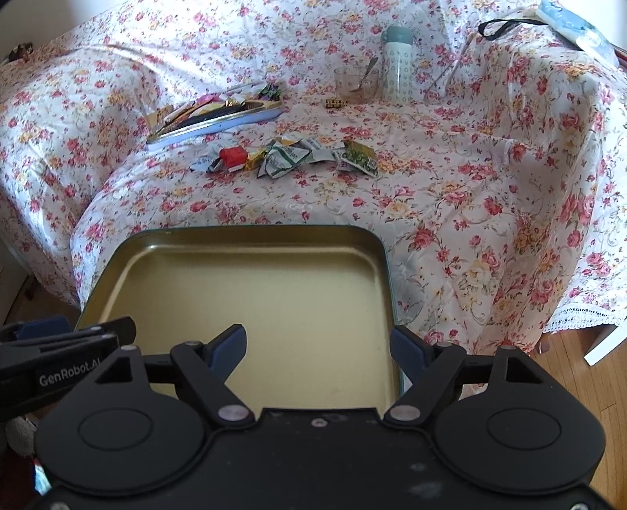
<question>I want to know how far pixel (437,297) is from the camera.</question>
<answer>26.9 cm</answer>
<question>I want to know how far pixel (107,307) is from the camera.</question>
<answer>26.7 cm</answer>
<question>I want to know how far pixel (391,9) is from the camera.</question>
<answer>45.3 cm</answer>
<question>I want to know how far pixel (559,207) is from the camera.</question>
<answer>23.4 cm</answer>
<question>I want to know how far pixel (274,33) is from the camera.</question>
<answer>51.3 cm</answer>
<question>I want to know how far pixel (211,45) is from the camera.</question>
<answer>52.7 cm</answer>
